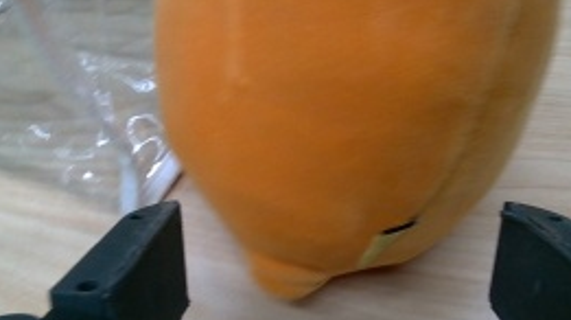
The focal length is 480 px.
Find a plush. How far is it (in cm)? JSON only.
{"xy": [353, 108], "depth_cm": 9.4}
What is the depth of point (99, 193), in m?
0.210
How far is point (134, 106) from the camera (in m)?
0.249
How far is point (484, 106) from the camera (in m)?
0.092
